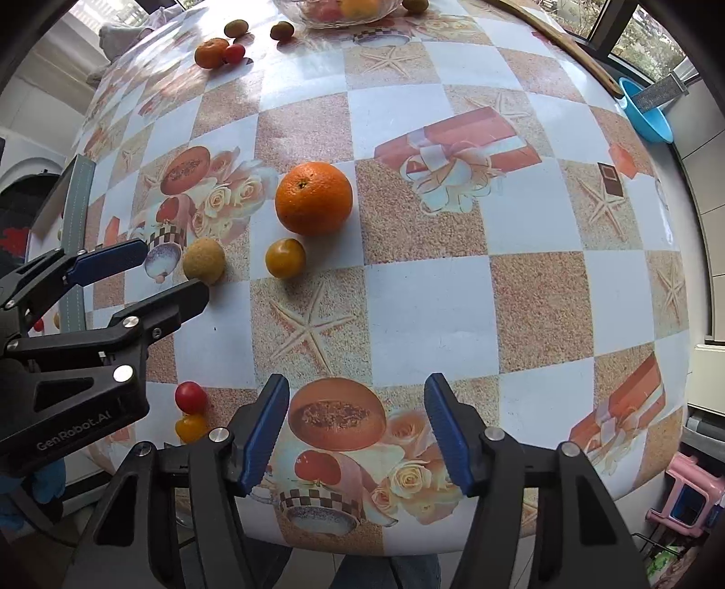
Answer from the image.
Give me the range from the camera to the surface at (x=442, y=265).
13.7cm
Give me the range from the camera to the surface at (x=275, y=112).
15.6cm
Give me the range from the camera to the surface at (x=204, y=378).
15.4cm
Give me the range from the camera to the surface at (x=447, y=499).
12.3cm
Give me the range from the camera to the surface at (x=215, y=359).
15.4cm
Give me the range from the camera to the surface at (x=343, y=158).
14.7cm
